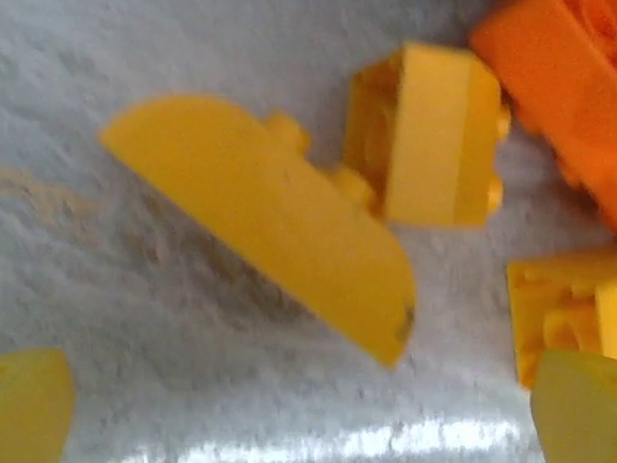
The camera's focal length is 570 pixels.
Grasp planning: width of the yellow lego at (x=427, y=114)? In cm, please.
3.1 cm or so.
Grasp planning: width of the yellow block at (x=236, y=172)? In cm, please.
1.9 cm or so.
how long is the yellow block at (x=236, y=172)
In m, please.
0.055 m end to end.
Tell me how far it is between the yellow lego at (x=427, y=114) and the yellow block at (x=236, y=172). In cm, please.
Around 3.5 cm, point to point.
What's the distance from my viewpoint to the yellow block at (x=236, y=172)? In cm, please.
9.3 cm.
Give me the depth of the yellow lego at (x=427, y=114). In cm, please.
I'd say 10.0 cm.
